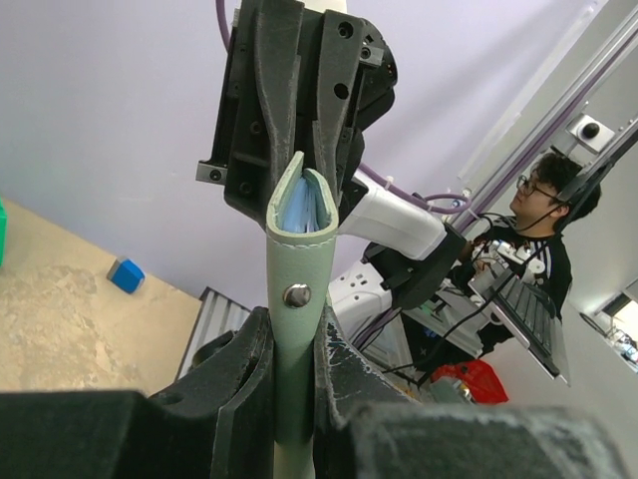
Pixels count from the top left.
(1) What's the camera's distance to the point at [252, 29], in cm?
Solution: About 20.6 centimetres
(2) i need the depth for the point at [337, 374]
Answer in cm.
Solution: About 8.5 centimetres
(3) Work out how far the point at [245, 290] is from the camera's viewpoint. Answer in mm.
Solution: About 831 millimetres
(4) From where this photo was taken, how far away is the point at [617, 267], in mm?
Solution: About 2874 millimetres
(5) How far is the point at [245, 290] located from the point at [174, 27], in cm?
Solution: About 46.3 centimetres
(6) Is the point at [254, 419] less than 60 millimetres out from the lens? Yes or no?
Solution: No
